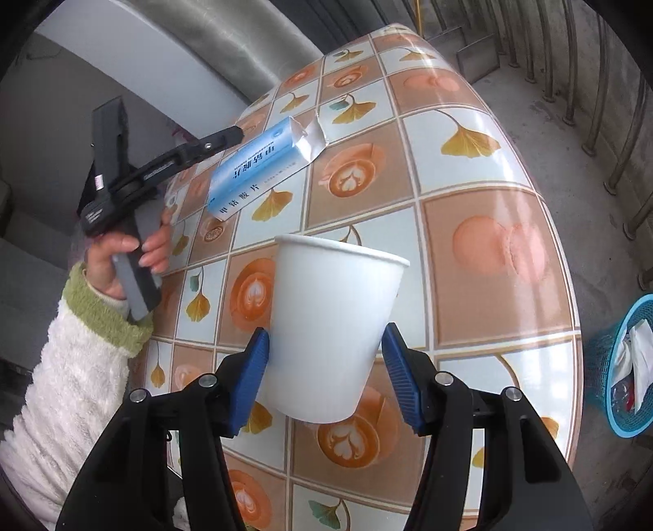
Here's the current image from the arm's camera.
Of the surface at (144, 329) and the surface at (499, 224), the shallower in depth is the surface at (499, 224).
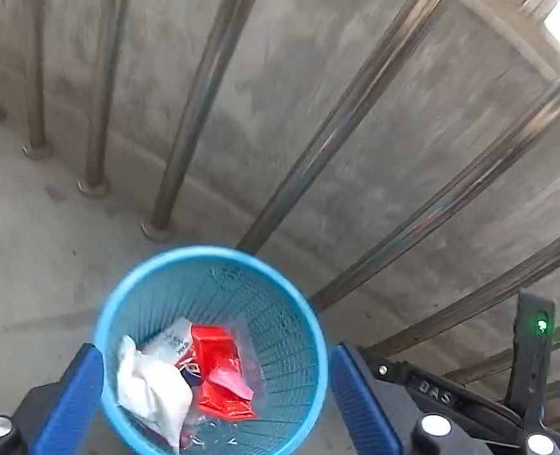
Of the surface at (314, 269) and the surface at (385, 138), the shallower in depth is the surface at (385, 138).
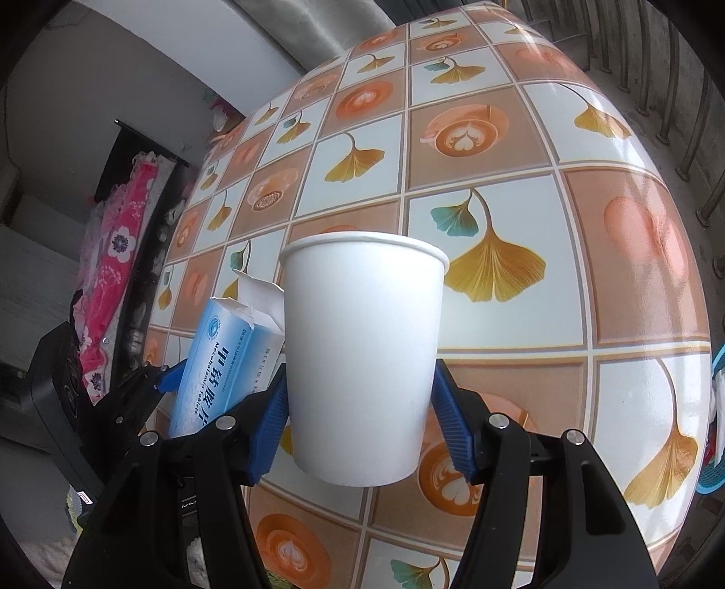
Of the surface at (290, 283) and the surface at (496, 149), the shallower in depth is the surface at (290, 283).
